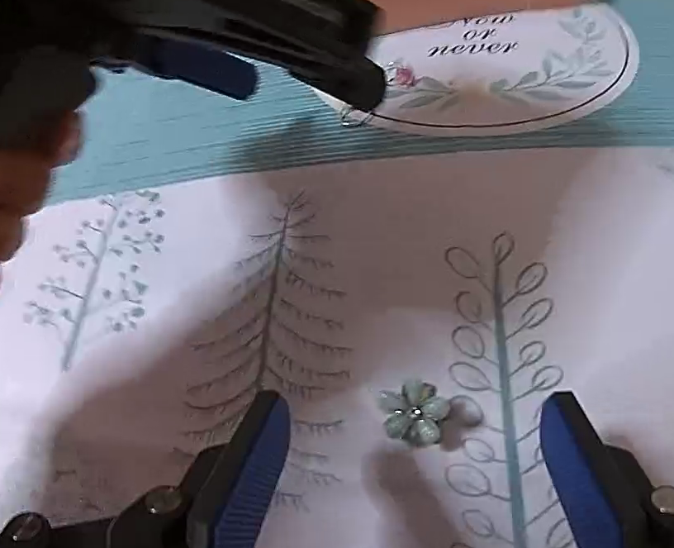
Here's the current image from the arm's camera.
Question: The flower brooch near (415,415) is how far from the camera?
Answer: Maybe 6.0in.

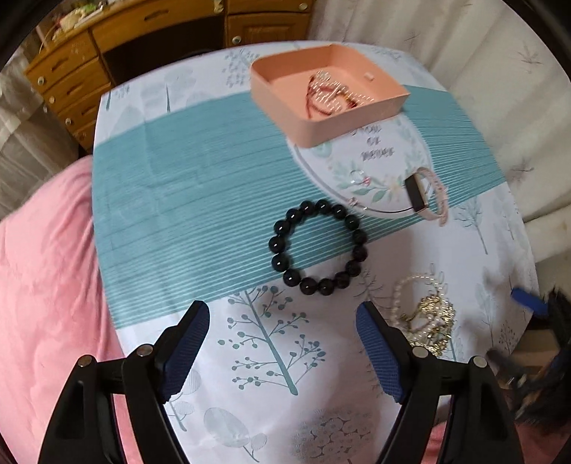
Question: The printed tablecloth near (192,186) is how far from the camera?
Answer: Maybe 8.2in.

